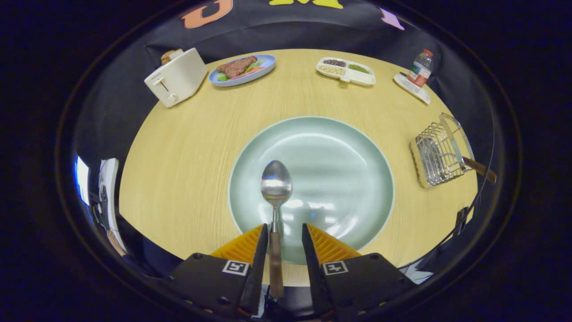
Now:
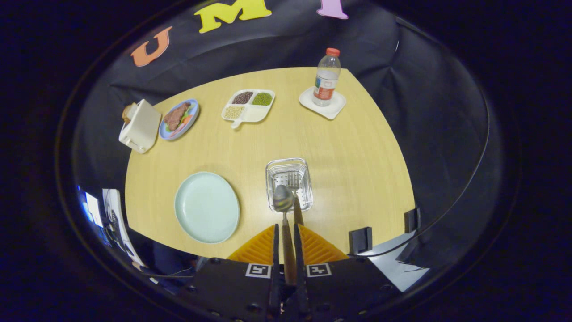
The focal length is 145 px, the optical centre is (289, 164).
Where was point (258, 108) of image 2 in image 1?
[361, 74]
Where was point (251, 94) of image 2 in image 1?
[343, 62]
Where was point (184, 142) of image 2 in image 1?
[252, 90]
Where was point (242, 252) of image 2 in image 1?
on the gripper
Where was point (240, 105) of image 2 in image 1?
[337, 66]
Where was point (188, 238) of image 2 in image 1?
hidden
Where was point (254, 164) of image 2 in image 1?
[384, 127]
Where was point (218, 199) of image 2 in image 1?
[342, 169]
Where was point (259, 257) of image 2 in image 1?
on the gripper
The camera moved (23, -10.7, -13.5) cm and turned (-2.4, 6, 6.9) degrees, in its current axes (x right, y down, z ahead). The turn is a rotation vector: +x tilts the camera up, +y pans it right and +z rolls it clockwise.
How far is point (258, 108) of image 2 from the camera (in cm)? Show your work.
Same point in image 1: (361, 74)
Lens distortion: too large to triangulate
Depth by eye ≈ 41.5 cm
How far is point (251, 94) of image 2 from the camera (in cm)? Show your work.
Same point in image 1: (343, 62)
Lens distortion: too large to triangulate
Depth by eye ≈ 44.6 cm
